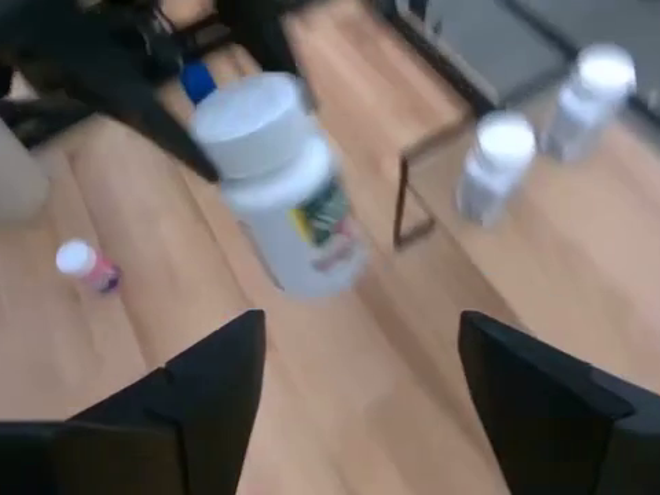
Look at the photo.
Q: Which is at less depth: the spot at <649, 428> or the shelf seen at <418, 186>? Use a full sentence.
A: The spot at <649, 428> and the shelf seen at <418, 186> differ in depth, and the closer of them is the spot at <649, 428>.
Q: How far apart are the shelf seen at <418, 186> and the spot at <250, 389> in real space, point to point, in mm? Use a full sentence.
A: The estimated distance from the spot at <250, 389> to the shelf seen at <418, 186> is 338 millimeters.
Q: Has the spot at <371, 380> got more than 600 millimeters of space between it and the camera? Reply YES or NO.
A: NO.
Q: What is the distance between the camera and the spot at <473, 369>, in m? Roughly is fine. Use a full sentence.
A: The distance between the lens and the spot at <473, 369> is 0.10 meters.
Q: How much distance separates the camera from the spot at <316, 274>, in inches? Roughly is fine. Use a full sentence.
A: The distance from the camera to the spot at <316, 274> is 7 inches.
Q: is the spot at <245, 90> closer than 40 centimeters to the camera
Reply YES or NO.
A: YES.
